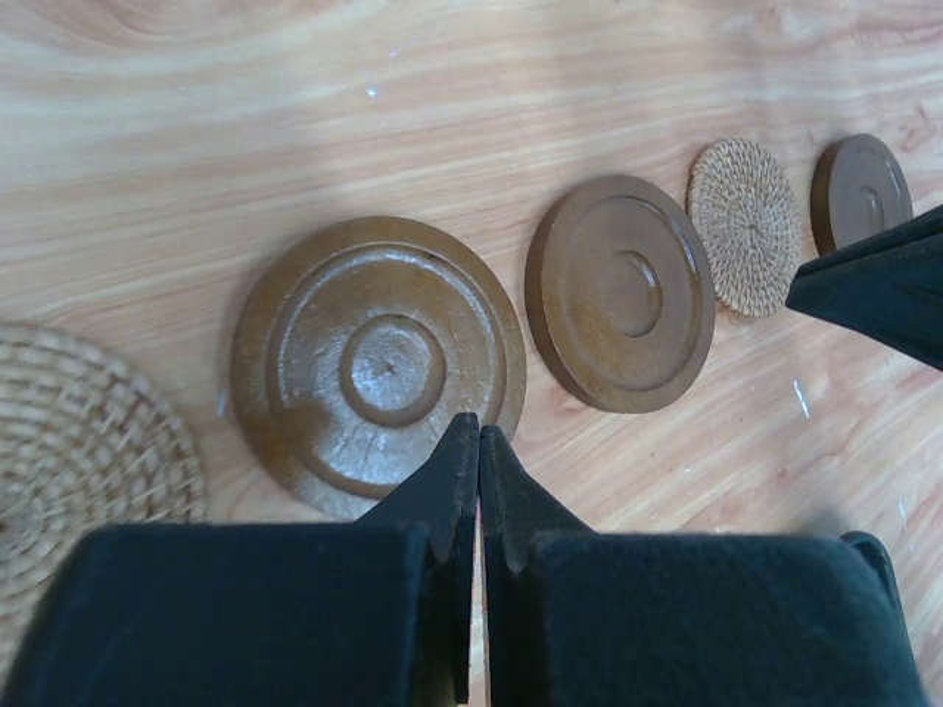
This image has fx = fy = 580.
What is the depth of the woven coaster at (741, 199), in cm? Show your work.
Physical size ≈ 9.8 cm
Edge pixels: (720, 142), (776, 310)
Size in pixels = sqrt((776 - 720)^2 + (310 - 142)^2) = 177 px
Depth = focal length * physical size / size in pixels = 580 * 9.8 / 177 = 32.1 cm
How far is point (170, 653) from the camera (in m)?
0.030
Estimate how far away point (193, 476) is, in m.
0.178
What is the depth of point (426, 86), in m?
0.226
